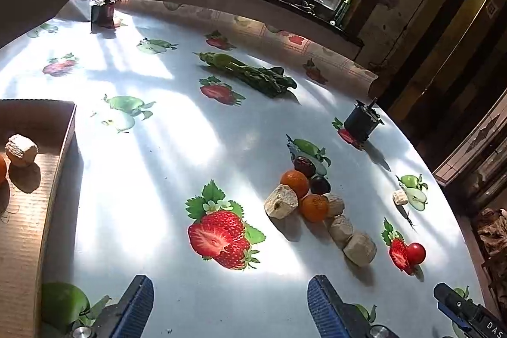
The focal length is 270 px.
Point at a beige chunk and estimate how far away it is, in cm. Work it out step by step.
Position in the image: (281, 201)
Edge pixels: (271, 193), (290, 212)
Size in pixels = sqrt((290 - 271)^2 + (212 - 193)^2) = 27 px
True size: about 2.8 cm
Distance = focal length * true size / size in pixels = 270 * 2.8 / 27 = 28.0 cm
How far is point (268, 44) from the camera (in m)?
0.581
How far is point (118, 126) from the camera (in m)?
0.274
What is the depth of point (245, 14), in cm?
101.4
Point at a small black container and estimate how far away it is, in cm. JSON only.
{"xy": [362, 119], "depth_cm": 44.7}
